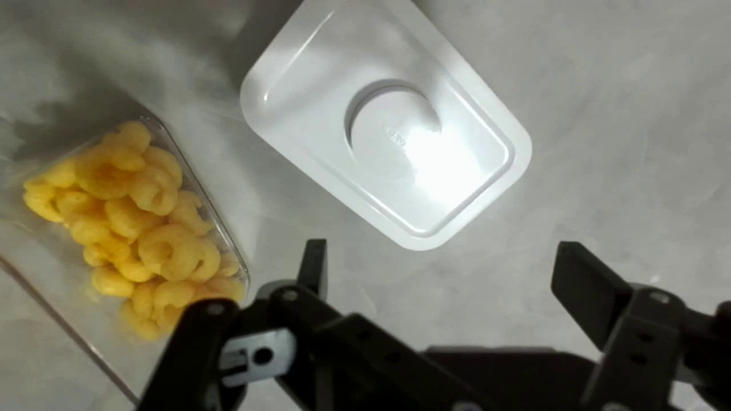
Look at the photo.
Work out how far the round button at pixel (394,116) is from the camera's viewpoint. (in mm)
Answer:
271mm.
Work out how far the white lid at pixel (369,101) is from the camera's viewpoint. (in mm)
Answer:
266mm.
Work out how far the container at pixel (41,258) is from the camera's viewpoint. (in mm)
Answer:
304mm.
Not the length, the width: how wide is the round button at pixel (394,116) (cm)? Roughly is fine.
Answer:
4cm.
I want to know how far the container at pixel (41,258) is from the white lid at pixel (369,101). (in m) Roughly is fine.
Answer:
0.26m.
